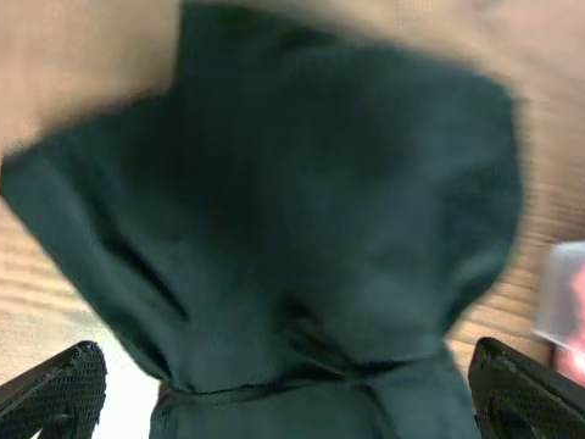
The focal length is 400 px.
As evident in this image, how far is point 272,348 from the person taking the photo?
7.89 inches

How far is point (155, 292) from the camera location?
0.191 m

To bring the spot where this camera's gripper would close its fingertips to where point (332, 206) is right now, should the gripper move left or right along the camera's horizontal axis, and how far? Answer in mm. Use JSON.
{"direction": "right", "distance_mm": 25}

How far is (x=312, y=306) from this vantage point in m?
0.204

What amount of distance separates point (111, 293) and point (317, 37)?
0.620 ft

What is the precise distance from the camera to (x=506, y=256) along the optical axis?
0.766 feet

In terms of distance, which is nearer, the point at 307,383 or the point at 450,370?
the point at 307,383

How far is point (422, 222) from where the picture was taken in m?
0.218

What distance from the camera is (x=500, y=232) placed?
0.232 m

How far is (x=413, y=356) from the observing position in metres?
0.215

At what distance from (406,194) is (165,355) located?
0.495ft

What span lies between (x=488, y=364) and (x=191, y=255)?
143mm

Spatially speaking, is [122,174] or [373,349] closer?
[122,174]

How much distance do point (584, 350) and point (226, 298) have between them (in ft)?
0.768

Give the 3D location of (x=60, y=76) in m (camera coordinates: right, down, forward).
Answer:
(-0.135, -0.083, 0.224)

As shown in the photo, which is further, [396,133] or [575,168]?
[575,168]

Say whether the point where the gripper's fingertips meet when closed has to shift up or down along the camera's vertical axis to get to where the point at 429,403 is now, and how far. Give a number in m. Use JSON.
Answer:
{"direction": "down", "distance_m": 0.068}

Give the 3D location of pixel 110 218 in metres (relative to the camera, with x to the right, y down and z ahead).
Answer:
(-0.087, 0.000, 0.185)

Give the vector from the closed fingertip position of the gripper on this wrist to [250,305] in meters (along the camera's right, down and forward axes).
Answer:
(-0.017, 0.009, 0.103)

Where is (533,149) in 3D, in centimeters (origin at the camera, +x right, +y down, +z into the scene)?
(17.4, -5.1, 29.1)

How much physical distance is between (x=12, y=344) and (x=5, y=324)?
0.47 inches

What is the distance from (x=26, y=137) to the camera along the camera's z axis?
8.66 inches

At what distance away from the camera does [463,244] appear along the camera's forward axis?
224 mm

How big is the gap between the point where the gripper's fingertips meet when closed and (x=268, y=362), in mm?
112

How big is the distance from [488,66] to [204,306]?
253 millimetres

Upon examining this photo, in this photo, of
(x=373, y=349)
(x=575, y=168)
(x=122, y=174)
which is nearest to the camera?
(x=122, y=174)

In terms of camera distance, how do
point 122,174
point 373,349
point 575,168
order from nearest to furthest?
point 122,174 < point 373,349 < point 575,168
